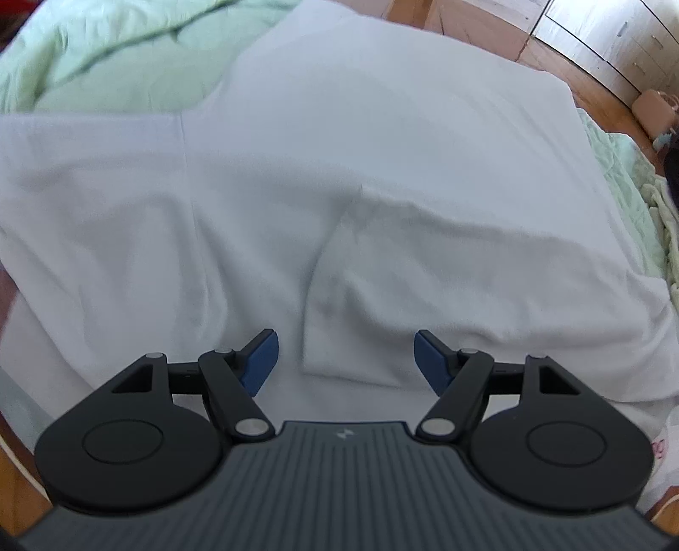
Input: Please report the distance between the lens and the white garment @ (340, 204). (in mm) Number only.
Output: 197
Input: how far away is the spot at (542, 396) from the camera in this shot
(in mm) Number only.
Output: 66
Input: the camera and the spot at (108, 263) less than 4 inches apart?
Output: no
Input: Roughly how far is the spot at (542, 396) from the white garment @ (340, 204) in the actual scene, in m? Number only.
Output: 0.161
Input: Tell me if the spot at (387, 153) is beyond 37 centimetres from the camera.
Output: no
